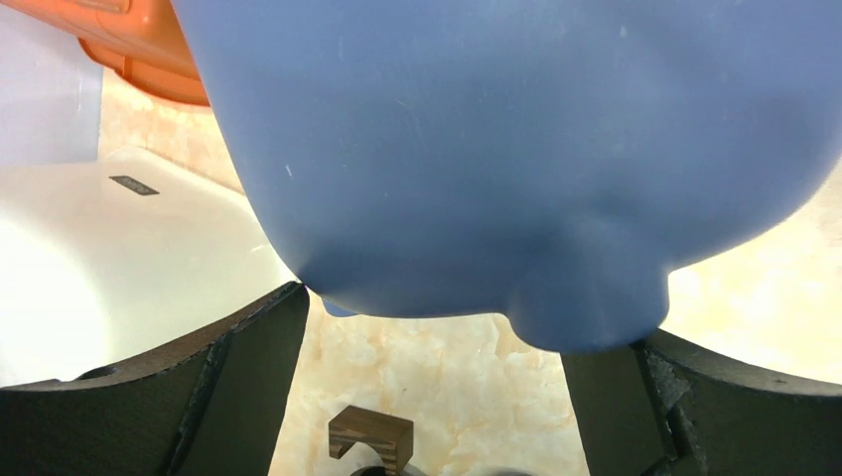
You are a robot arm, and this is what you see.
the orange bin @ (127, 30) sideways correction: Left: 0.18m.
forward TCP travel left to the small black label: 0.17m.
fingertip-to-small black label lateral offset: Left: 0.24m.
